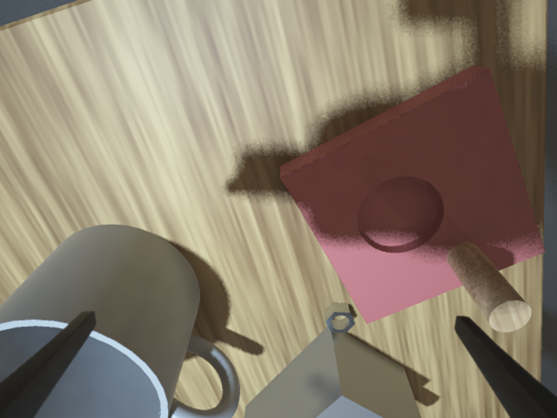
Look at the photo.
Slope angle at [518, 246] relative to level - 0 deg
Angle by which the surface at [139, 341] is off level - 90 deg
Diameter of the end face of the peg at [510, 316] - 1.7 centimetres
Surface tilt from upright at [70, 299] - 0 deg
